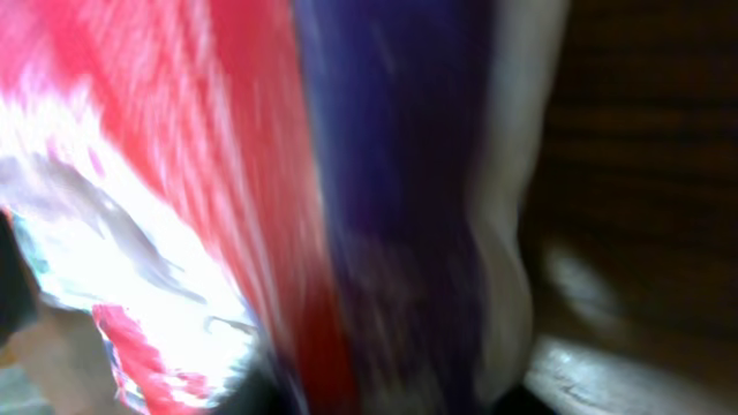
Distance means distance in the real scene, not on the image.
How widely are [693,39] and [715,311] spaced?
0.156 ft

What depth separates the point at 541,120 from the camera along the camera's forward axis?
7.2cm

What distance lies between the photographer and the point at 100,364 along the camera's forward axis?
13.90 inches

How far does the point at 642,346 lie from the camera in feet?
0.25

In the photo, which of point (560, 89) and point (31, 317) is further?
point (31, 317)

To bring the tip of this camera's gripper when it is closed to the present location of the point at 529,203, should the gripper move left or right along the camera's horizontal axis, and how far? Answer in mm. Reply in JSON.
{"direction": "right", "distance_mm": 35}

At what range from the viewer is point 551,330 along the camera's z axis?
0.281 ft

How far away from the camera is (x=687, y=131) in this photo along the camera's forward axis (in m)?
0.06

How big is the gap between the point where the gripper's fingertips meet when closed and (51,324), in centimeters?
51.8

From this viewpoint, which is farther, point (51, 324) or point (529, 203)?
point (51, 324)

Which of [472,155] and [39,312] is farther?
[39,312]

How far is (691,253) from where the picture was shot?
67 mm

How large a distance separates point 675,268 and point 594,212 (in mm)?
17

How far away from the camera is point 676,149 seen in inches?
2.50

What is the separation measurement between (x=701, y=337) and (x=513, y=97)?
0.187 feet

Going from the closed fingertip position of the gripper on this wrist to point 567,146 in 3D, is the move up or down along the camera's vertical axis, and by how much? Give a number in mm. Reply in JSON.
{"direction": "up", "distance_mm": 46}

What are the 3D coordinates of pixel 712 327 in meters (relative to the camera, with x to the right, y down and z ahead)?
(0.063, 0.022, 0.068)

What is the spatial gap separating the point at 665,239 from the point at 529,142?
0.03 m

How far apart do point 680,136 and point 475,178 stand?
0.112 ft

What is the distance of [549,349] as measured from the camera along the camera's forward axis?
8.7cm

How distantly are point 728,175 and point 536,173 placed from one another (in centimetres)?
2.9

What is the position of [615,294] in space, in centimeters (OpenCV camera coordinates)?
(5.1, 1.8, 7.6)

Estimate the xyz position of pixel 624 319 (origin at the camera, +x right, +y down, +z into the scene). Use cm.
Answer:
(5.3, 2.3, 7.6)

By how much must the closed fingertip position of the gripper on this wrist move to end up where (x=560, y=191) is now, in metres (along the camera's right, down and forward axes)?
(0.040, -0.038, -0.019)

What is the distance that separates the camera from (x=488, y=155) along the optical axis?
0.243ft
